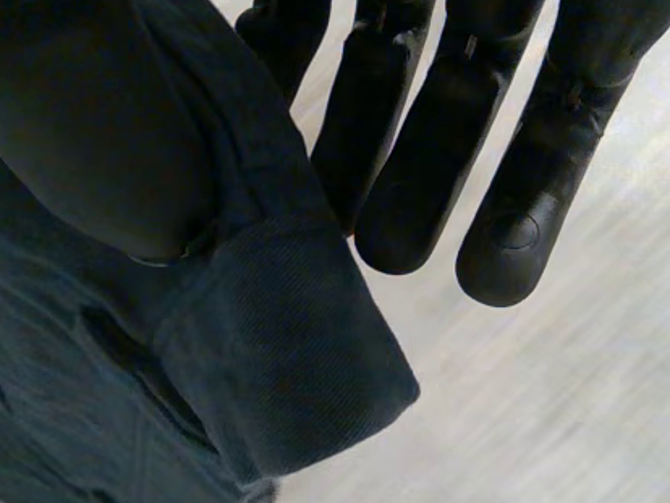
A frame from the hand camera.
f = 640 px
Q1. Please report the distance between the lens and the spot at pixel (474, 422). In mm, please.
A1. 496 mm

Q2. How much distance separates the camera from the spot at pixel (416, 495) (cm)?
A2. 49.0 cm

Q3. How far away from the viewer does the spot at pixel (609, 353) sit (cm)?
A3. 49.5 cm

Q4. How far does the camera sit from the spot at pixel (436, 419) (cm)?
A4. 50.1 cm

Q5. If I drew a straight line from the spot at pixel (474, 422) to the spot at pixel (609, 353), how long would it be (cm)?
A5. 11.5 cm

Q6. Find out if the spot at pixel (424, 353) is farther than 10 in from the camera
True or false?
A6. true

